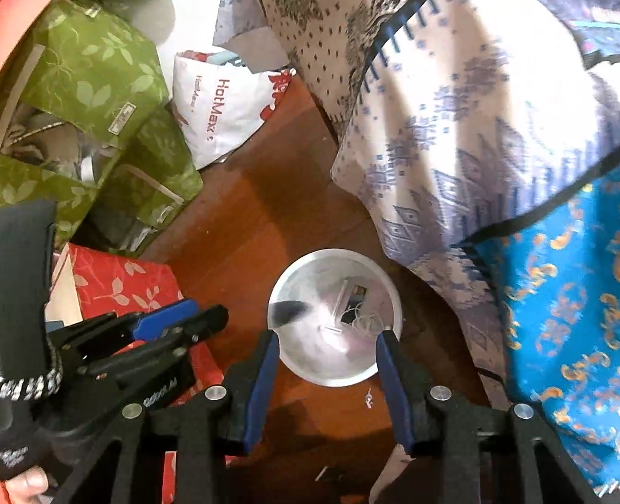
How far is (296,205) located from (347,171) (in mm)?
445

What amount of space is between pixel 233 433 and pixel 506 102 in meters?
0.152

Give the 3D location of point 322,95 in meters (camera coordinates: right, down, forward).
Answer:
(0.010, -0.144, 0.235)

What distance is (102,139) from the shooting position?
0.371 metres

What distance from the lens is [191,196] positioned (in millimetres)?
736

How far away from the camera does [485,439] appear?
2.17 inches

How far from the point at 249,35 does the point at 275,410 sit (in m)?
0.699

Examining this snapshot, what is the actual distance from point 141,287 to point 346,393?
1.662 feet

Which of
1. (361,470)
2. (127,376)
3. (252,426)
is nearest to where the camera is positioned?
(252,426)

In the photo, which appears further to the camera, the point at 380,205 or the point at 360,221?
the point at 360,221

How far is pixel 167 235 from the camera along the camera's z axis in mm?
766

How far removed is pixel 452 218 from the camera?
5.81 inches

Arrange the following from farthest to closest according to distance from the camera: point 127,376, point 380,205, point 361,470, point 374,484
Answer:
point 361,470, point 374,484, point 380,205, point 127,376

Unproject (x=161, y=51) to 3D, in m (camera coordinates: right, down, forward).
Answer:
(-0.457, -0.616, 0.620)

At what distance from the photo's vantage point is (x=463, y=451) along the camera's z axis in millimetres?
47

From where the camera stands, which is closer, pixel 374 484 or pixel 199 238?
pixel 374 484

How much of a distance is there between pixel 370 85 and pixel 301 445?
652 mm

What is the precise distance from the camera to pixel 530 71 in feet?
0.240

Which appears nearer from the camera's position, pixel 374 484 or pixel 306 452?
pixel 374 484

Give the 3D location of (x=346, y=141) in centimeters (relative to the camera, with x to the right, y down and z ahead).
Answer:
(2.4, -7.4, 18.1)

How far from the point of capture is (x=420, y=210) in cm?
16.5

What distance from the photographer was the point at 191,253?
0.720 meters

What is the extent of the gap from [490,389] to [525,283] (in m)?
0.137
